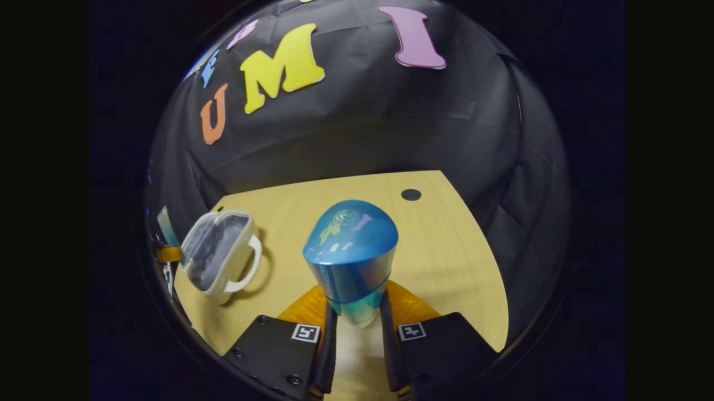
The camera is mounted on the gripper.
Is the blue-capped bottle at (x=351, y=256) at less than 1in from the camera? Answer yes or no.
No.
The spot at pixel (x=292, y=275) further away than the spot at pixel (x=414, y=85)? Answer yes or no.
No.
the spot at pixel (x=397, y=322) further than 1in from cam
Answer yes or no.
Yes.
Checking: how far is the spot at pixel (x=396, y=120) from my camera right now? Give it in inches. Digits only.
20.0
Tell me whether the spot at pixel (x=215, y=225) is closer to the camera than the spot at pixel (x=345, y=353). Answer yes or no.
No.
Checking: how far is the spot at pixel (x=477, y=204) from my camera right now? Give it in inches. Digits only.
28.6
